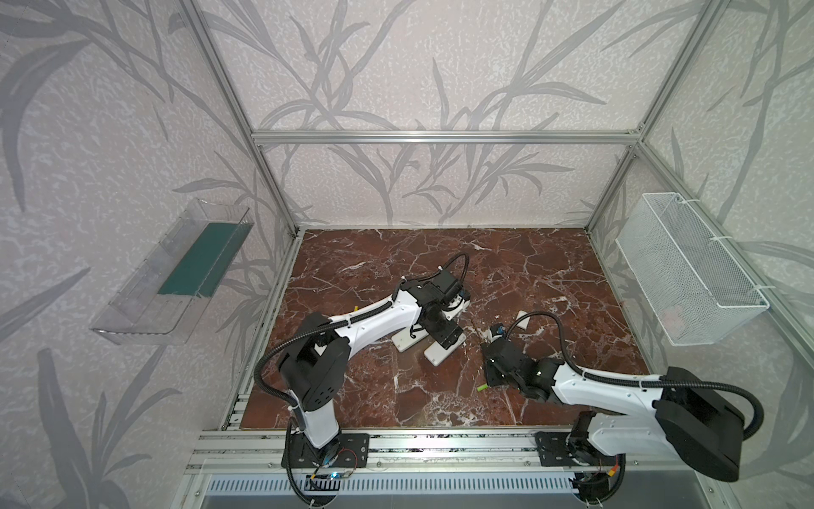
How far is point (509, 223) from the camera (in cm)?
129.4
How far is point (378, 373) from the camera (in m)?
0.88
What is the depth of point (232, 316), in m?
0.92
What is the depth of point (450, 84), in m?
0.88
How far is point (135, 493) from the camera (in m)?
0.61
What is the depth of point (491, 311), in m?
1.01
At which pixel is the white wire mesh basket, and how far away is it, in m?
(692, 296), 0.789 m
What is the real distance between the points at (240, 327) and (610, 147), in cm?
130.9
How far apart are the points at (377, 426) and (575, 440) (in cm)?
46.7
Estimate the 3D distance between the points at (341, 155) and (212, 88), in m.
0.37
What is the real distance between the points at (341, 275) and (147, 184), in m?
0.58
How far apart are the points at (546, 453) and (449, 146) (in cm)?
90.3
